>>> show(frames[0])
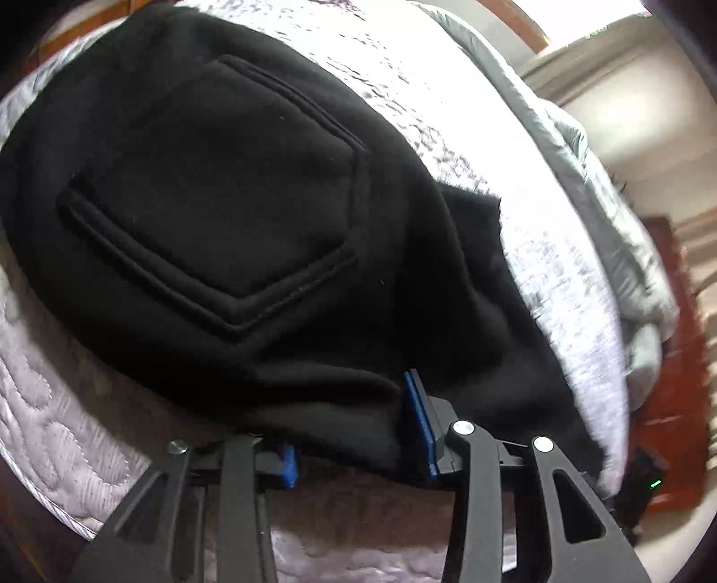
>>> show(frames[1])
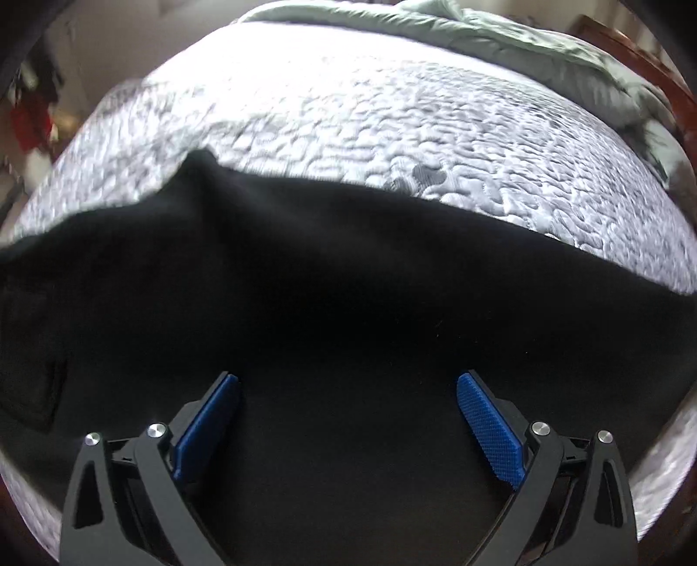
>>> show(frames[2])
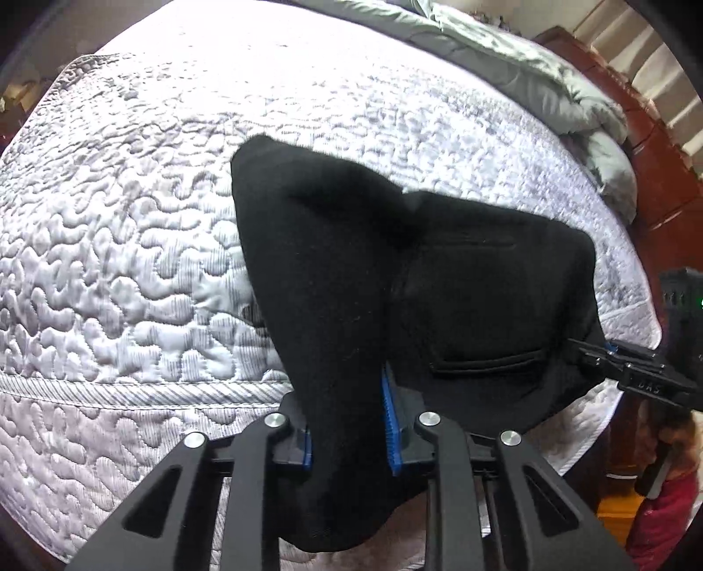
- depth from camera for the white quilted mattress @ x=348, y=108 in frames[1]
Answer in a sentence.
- The white quilted mattress @ x=348, y=108 in frames[1] sits 21.2cm from the camera.
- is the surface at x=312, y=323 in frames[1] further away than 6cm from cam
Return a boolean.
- True
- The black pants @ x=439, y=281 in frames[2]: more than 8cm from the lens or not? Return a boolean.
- True
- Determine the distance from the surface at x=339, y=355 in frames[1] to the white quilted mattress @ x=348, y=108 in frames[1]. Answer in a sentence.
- Going straight from the surface at x=339, y=355 in frames[1] to the white quilted mattress @ x=348, y=108 in frames[1] covers 23.0cm.
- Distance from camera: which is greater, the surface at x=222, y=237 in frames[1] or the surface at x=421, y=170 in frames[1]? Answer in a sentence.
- Between the surface at x=222, y=237 in frames[1] and the surface at x=421, y=170 in frames[1], the one lying at greater depth is the surface at x=421, y=170 in frames[1].
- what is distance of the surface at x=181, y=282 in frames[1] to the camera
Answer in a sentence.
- The camera sees the surface at x=181, y=282 in frames[1] at a depth of 10.6cm.
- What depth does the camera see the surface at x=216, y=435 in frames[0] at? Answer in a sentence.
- The surface at x=216, y=435 in frames[0] has a depth from the camera of 9.7cm.
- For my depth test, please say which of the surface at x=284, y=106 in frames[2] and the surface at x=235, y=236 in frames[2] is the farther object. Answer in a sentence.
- Of the surface at x=284, y=106 in frames[2] and the surface at x=235, y=236 in frames[2], the one farther from the camera is the surface at x=284, y=106 in frames[2].
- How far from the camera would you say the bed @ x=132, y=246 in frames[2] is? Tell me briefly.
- The bed @ x=132, y=246 in frames[2] sits 13.7cm from the camera.
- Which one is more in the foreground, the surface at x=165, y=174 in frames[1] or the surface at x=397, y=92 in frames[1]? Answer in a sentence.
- Looking at the surface at x=165, y=174 in frames[1] and the surface at x=397, y=92 in frames[1], the camera sits closer to the surface at x=165, y=174 in frames[1].
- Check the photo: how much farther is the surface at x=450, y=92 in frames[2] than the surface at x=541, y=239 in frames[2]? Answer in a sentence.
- With the surface at x=541, y=239 in frames[2] set to zero depth, the surface at x=450, y=92 in frames[2] sits at 23.3cm.
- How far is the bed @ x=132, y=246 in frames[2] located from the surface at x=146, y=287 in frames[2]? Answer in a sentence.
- The distance from the bed @ x=132, y=246 in frames[2] to the surface at x=146, y=287 in frames[2] is 3.4cm.
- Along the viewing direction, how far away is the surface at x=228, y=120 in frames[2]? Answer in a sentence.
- The surface at x=228, y=120 in frames[2] is at a depth of 20.4cm.
